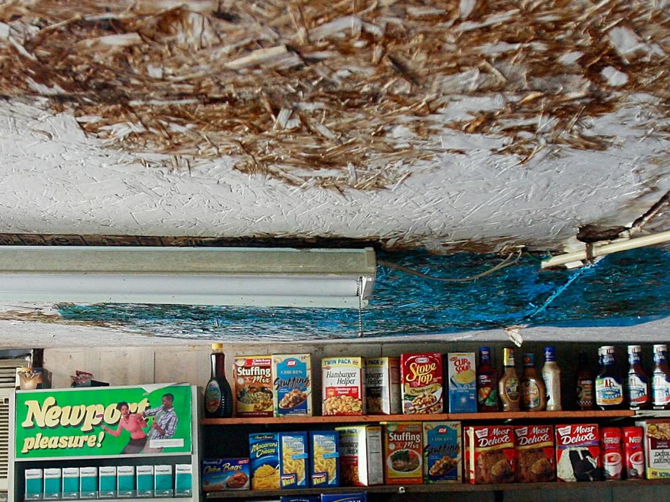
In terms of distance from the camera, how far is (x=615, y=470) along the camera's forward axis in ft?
15.1

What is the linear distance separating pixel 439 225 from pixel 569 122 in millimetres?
773

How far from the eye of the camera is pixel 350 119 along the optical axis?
188 cm

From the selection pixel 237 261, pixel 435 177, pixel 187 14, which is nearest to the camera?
pixel 187 14

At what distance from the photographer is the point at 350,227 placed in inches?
105

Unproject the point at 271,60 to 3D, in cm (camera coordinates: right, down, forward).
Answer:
(-11, -32, 161)

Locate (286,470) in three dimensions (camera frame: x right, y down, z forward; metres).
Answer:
(-0.24, 1.09, 4.45)

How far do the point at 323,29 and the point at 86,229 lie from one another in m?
1.29

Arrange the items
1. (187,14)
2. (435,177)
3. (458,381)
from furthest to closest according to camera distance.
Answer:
(458,381) > (435,177) > (187,14)

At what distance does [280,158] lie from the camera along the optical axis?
209 cm

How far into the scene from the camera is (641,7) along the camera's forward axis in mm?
1502

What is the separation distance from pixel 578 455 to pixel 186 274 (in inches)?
106

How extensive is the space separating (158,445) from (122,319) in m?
0.69

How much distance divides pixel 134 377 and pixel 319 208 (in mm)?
2710

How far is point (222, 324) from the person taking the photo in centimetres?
416

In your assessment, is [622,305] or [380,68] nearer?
[380,68]

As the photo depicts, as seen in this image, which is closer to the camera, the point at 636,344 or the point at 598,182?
the point at 598,182

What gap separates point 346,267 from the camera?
2.74 m

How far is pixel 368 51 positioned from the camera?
1.60 m

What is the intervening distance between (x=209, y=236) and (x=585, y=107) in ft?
3.99

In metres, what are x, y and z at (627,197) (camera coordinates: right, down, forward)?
(0.75, -0.13, 2.49)

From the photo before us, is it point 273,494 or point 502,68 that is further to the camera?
point 273,494

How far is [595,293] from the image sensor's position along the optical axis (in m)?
3.63
